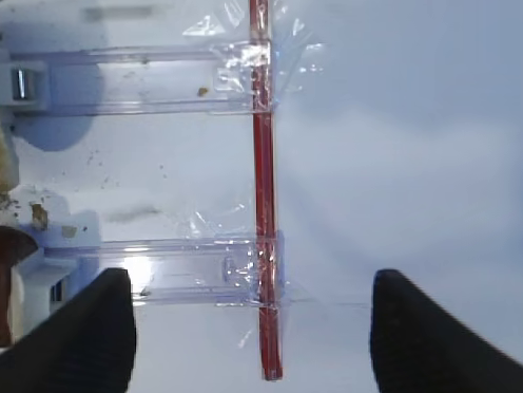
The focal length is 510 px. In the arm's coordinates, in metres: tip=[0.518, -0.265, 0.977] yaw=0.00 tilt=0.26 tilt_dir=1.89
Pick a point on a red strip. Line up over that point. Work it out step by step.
Red strip: pixel (262, 139)
Going straight down, the gripper lands at: (276, 187)
Gap right in the image: about -0.009 m
Gap up in the image: about 0.026 m
Image right, in the arm's axes = (cos(yaw), sin(yaw)) = (cos(0.00), sin(0.00)) = (1.000, 0.000)
Image up, in the arm's axes = (-sin(yaw), cos(yaw)) = (0.000, 1.000)
Move = gap right * image right + gap up * image up = -0.009 * (1.000, 0.000) + 0.026 * (0.000, 1.000) = (-0.009, 0.026) m
Target = tip + move = (0.518, -0.265) + (-0.009, 0.026) = (0.509, -0.239) m
Length of the move = sqrt((-0.009)^2 + 0.026^2) = 0.028 m
Lined up before the move (within 0.02 m)? 0.028 >= 0.02, so no
